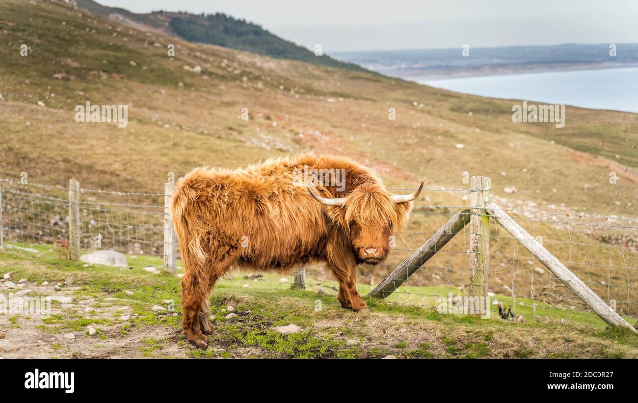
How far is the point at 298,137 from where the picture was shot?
3164 centimetres

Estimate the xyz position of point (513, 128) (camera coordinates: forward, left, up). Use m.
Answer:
(39.28, -14.53, 5.44)

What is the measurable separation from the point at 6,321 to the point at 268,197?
3.64 m

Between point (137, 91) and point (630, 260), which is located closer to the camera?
point (630, 260)

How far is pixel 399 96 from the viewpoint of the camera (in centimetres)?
5234

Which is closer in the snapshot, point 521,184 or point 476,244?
point 476,244

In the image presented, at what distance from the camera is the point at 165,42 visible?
47.7m

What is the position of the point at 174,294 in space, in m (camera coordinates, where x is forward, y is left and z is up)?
(8.28, 2.28, -1.46)

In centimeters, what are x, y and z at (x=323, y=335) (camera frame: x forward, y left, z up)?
(619, -5, -157)

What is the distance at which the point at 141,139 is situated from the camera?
25.2 metres

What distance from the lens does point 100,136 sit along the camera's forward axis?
2434 centimetres

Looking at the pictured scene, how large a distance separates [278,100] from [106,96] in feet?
45.0

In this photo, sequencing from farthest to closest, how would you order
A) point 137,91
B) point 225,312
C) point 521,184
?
point 137,91, point 521,184, point 225,312

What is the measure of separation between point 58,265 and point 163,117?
2167cm

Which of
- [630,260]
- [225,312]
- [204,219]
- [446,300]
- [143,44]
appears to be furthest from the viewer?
[143,44]

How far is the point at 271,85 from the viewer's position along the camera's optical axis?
153ft

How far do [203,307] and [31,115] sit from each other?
74.3ft

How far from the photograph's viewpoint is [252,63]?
62.5 metres

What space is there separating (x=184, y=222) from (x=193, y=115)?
2752 cm

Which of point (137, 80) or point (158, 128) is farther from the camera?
point (137, 80)

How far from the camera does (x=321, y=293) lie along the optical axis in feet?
26.5

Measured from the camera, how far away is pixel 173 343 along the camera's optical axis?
6.04 m
